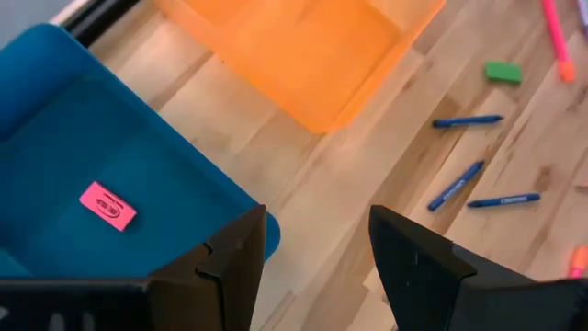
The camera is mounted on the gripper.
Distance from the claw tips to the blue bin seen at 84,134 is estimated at 0.278 metres.
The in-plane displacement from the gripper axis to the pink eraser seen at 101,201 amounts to 0.187 metres to the left and 0.065 metres down.
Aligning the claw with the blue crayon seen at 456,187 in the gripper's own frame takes 0.163 metres to the right and 0.074 metres down.
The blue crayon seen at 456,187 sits 0.269 metres from the gripper's fingertips.
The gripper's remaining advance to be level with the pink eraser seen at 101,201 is 0.145 metres.
